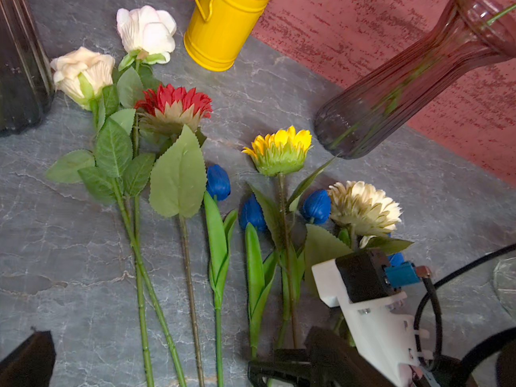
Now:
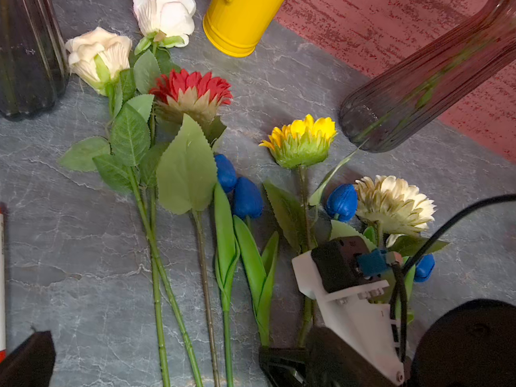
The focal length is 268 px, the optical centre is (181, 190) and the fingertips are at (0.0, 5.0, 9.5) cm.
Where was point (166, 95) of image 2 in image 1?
[154, 108]
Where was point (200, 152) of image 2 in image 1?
[194, 161]
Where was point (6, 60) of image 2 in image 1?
out of view
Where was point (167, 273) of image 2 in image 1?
[151, 278]
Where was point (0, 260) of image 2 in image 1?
out of view
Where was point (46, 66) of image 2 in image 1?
[31, 84]
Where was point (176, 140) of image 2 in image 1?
[171, 150]
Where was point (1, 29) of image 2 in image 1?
out of view
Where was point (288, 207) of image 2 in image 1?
[272, 213]
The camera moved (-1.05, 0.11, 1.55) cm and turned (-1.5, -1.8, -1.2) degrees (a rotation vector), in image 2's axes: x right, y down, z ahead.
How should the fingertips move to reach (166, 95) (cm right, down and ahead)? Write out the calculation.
Same point in image 1: (154, 108)
Lens distortion: small
Corrected for the turn = (154, 108) rotated by (1.5, 1.8, 1.2) degrees = (164, 100)
Disparity in y = 100 - 95 = 5 px, too small to triangulate
Estimated depth: about 28.1 cm
Right of the camera: about -1.5 cm
Down from the camera: about -9.4 cm
From the fingertips = (right, down, depth) - fingertips = (-1.5, -9.4, 28.1) - (0.0, 5.0, 9.5) = (-1.5, -14.4, 18.6) cm
Between the fingers? no
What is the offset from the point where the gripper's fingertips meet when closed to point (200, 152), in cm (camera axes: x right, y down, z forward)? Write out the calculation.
Same point in image 1: (194, 161)
Lens distortion: small
Corrected for the turn = (194, 161) rotated by (1.5, 1.8, 1.2) degrees = (203, 154)
Disparity in x = 203 - 200 = 3 px, too small to triangulate
Estimated depth: about 26.1 cm
Right of the camera: about 1.9 cm
Down from the camera: about -3.5 cm
From the fingertips = (right, down, depth) - fingertips = (1.9, -3.5, 26.1) - (0.0, 5.0, 9.5) = (1.9, -8.5, 16.6) cm
Between the fingers? no
